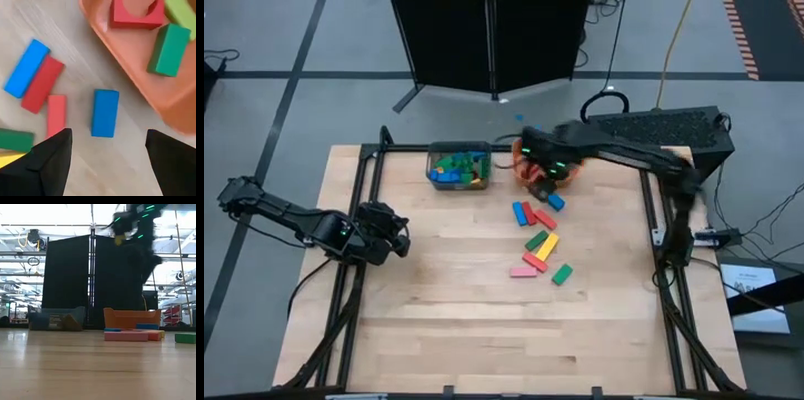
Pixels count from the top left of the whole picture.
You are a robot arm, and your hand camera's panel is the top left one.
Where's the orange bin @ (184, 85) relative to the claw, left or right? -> right
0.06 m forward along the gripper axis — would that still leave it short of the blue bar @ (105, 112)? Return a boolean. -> true
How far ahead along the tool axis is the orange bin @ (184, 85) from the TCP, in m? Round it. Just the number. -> 0.16
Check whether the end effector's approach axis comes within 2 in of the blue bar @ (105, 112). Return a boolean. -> true
